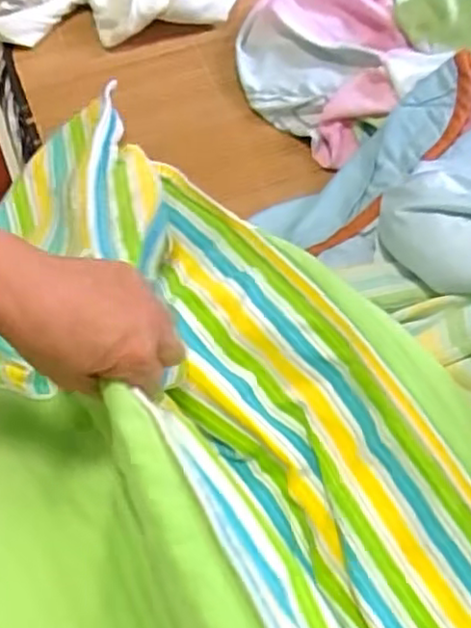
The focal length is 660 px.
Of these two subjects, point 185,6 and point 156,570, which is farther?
point 185,6

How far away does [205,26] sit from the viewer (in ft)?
2.696

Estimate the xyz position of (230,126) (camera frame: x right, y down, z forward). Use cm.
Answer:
(-0.4, -20.8, 78.4)

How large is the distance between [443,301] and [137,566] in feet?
1.049

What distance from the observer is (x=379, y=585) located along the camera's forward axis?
486 mm

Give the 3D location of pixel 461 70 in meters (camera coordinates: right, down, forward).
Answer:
(0.225, -0.237, 0.683)

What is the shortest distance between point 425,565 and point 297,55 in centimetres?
57.5

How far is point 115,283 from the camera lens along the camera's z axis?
408mm

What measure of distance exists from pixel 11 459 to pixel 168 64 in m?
0.520

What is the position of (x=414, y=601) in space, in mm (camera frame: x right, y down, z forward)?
(138, 221, 481)

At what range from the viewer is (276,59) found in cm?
79.8

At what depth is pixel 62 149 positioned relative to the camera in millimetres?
691

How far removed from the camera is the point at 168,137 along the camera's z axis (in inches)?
30.88

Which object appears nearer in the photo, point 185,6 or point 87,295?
point 87,295

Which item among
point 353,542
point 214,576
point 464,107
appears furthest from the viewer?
point 464,107

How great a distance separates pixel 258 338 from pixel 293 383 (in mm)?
49

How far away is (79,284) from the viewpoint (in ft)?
1.278

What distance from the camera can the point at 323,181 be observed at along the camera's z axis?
0.729 m

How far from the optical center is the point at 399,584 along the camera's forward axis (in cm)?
49.0

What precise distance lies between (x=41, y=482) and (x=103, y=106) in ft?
1.281

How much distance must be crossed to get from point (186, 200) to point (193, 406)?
227 millimetres

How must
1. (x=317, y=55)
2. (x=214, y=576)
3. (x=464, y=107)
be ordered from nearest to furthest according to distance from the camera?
1. (x=214, y=576)
2. (x=464, y=107)
3. (x=317, y=55)

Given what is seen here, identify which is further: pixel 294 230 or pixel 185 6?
pixel 185 6
